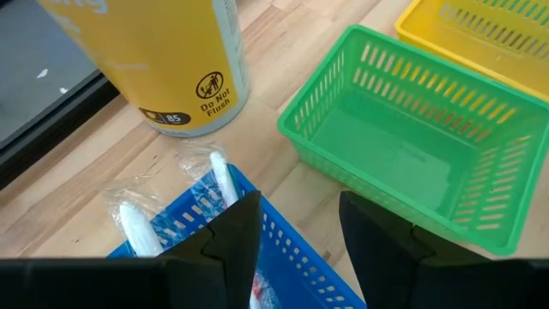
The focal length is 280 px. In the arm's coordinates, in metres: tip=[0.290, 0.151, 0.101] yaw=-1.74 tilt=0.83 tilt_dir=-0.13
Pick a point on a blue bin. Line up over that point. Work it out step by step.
Blue bin: at (286, 263)
Going straight down, the gripper lands at: (299, 232)
Gap right in the picture ≈ -0.008 m
Gap up in the picture ≈ -0.012 m
Picture right, in the arm's axes = (cos(yaw), sin(yaw)) = (cos(-1.74), sin(-1.74)) = (-0.168, -0.986)
Picture up, in the arm's axes = (-sin(yaw), cos(yaw)) = (0.986, -0.168)
Move = gap right * picture right + gap up * picture up = -0.008 * (-0.168, -0.986) + (-0.012) * (0.986, -0.168) = (-0.010, 0.010) m
Goal = tip + move = (0.290, 0.151) + (-0.010, 0.010) = (0.280, 0.161) m
Distance to move = sqrt((-0.010)^2 + 0.010^2) = 0.014 m
Already lined up (within 0.02 m)? 0.014 < 0.02, so yes
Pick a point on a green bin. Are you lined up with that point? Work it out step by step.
Green bin: at (412, 163)
Going straight down, the gripper lands at: (299, 232)
Gap right in the picture ≈ 0.096 m
Gap up in the picture ≈ 0.066 m
Picture right, in the arm's axes = (cos(yaw), sin(yaw)) = (cos(-1.74), sin(-1.74)) = (-0.168, -0.986)
Picture up, in the arm's axes = (-sin(yaw), cos(yaw)) = (0.986, -0.168)
Move = gap right * picture right + gap up * picture up = 0.096 * (-0.168, -0.986) + 0.066 * (0.986, -0.168) = (0.049, -0.106) m
Goal = tip + move = (0.290, 0.151) + (0.049, -0.106) = (0.339, 0.045) m
Distance to move = sqrt(0.049^2 + (-0.106)^2) = 0.117 m
Lined up (within 0.02 m)? 0.117 >= 0.02, so no
